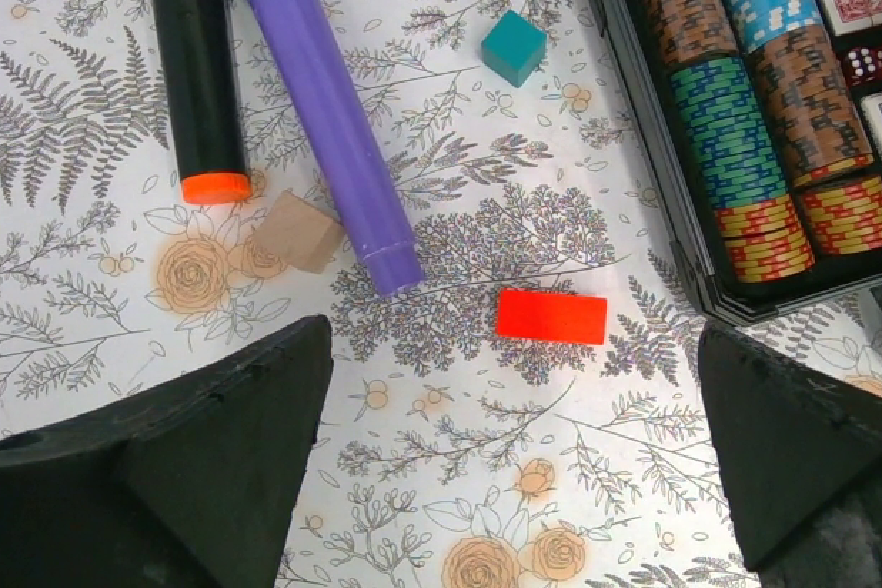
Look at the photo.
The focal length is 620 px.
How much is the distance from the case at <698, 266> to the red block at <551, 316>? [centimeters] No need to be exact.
I'd say 8 cm.
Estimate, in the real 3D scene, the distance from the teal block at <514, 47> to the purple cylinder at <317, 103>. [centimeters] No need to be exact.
I'd say 10 cm.
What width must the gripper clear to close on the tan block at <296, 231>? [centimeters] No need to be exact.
4 cm or so.
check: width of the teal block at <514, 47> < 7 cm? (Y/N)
Y
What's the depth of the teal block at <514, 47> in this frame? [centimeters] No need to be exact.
32 cm, roughly.
